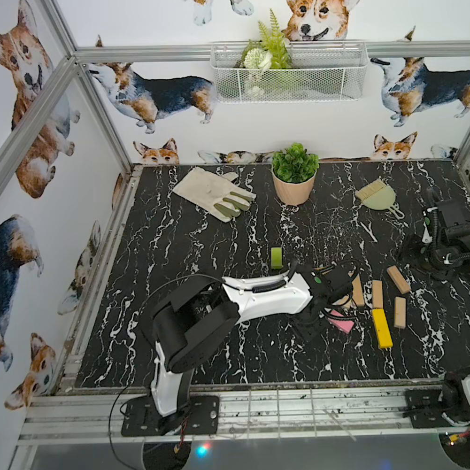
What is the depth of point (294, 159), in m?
1.05
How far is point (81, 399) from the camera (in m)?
0.79
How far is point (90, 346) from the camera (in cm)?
85.2
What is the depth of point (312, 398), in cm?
78.1
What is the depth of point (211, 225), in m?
1.08
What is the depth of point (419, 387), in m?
0.80
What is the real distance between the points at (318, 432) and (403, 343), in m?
0.28
